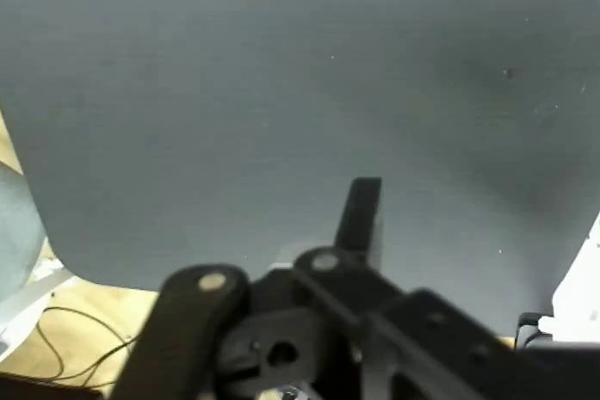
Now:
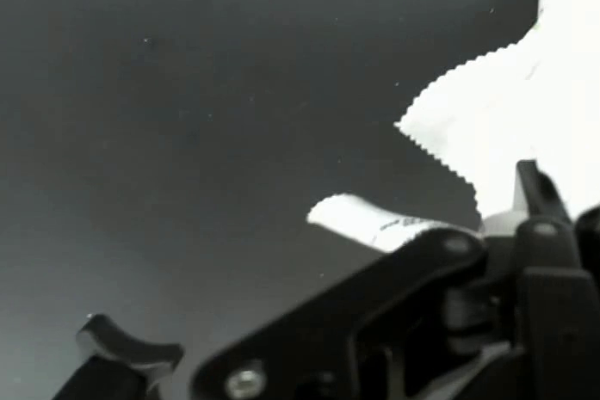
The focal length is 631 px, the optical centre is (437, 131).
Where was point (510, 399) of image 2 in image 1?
on the gripper
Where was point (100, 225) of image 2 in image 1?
[497, 192]
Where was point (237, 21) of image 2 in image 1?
[565, 40]
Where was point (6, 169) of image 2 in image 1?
[432, 172]
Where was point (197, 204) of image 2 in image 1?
[559, 163]
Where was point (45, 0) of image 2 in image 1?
[438, 64]
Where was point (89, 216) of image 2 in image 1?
[488, 188]
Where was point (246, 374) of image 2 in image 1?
on the gripper
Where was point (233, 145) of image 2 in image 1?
[577, 119]
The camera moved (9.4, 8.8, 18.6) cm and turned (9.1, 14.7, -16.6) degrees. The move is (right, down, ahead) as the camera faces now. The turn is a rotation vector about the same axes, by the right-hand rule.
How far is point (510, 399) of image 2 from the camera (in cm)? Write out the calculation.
Same point in image 1: it moves with the camera, so can't triangulate
Estimated depth ≈ 8.5 cm
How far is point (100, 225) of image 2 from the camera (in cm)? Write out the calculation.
Same point in image 1: (497, 192)
Lens distortion: small
Without the rotation = (497, 192) rotated by (-9.1, -14.7, 16.6) degrees = (299, 288)
Parallax in x = 299 - 100 = 199 px
Pixels from centre = 299 - 437 = -138 px
Depth = (focal length * move right - pixels from centre * move ahead) / parallax = (631 * 9.4 - (-138) * 18.6) / 199 = (5931.4 - (-2566.8)) / 199 = 8498.2 / 199 = 42.7 cm
